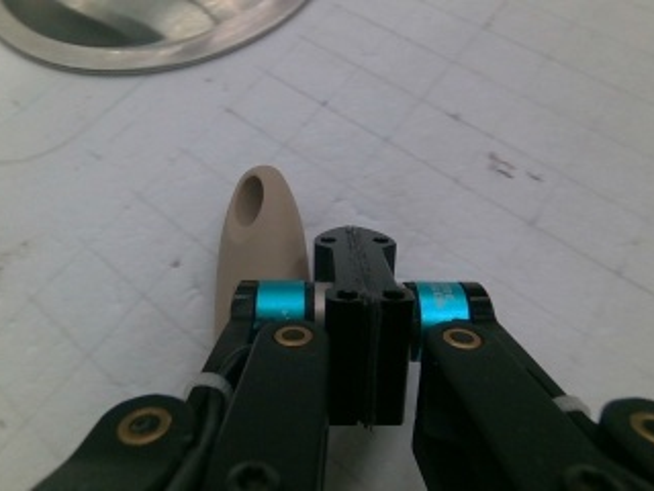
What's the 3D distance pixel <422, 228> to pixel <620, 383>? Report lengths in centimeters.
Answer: 5.8 cm.
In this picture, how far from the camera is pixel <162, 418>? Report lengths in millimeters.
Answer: 53 mm.
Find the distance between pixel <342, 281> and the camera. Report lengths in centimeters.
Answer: 7.7 cm.
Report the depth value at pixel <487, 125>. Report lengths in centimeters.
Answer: 13.6 cm.
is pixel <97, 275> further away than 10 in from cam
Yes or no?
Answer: No.
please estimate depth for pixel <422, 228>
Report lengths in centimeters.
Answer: 12.2 cm.
